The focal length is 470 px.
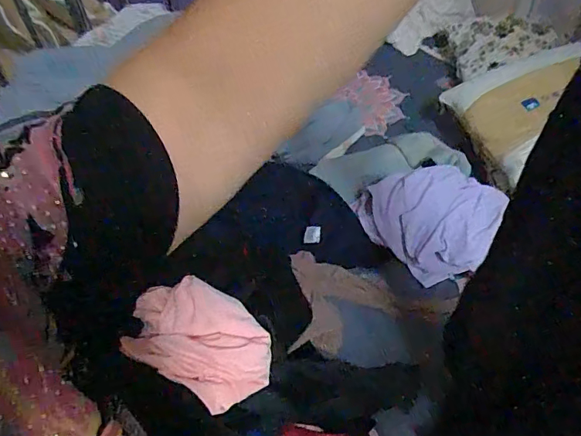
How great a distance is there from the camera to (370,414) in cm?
68.3

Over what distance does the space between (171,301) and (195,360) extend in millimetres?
89

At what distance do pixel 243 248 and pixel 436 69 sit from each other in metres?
0.832

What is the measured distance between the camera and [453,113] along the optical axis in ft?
3.434

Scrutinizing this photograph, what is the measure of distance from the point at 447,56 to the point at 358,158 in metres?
0.505

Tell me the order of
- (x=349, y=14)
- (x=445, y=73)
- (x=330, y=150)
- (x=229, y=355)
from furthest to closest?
1. (x=445, y=73)
2. (x=330, y=150)
3. (x=229, y=355)
4. (x=349, y=14)

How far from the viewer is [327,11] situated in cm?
28.8

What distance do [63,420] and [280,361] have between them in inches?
20.70

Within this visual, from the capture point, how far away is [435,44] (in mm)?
1375

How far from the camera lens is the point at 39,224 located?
215 mm

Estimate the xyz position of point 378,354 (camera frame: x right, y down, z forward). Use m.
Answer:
(0.141, 0.220, 0.754)

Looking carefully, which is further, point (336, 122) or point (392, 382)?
point (336, 122)

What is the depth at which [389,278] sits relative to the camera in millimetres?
848

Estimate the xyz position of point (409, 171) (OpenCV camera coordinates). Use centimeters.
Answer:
(23.2, -9.1, 91.0)

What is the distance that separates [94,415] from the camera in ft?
0.706

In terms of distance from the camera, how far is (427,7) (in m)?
1.340

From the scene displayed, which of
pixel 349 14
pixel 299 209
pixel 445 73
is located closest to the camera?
pixel 349 14

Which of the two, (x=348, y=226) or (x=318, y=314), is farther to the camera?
(x=348, y=226)

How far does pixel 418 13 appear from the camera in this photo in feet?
4.392

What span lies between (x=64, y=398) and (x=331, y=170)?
822 millimetres

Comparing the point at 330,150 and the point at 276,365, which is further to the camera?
the point at 330,150

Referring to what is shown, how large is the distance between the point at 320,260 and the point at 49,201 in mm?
663

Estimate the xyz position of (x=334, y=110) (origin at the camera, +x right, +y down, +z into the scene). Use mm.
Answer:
(105, -258, 1129)
